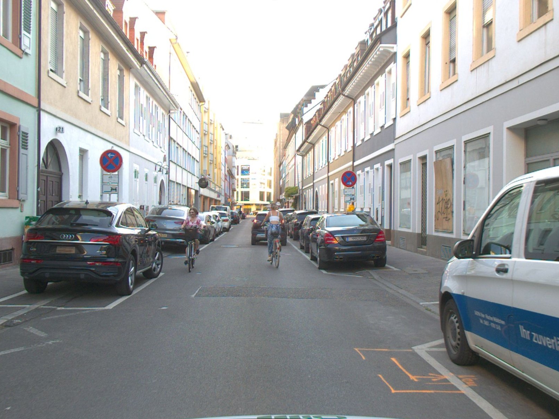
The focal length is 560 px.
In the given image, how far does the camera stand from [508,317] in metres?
4.63

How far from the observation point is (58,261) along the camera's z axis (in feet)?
30.6

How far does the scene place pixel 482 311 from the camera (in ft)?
17.1

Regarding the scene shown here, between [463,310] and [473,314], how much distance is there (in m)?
0.14

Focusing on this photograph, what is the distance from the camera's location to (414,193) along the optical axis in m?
20.3

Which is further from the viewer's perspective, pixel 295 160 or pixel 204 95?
pixel 295 160

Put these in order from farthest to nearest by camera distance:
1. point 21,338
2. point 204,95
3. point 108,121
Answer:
point 204,95, point 108,121, point 21,338

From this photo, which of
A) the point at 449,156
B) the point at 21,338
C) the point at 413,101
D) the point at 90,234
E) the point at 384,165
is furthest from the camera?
the point at 384,165

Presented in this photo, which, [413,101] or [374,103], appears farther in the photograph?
[374,103]

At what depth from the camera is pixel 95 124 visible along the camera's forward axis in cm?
2062

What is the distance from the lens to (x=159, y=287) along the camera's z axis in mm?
11419

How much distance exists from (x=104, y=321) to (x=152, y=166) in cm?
2488

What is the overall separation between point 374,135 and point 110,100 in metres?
12.3

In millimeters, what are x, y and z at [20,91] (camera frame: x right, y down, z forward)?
(-6416, -2798, 13894)

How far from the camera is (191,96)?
50.3 meters

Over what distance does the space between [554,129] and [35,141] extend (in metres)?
12.6

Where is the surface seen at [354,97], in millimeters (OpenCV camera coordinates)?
(4298, -6089, 32262)

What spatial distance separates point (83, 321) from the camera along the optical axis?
7.79m

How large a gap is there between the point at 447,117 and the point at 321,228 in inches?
192

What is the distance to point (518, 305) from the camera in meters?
4.42

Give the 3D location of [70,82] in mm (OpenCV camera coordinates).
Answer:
(-6611, -3811, 17684)

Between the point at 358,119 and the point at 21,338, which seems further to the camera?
the point at 358,119

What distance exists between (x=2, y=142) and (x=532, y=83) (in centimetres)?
1200
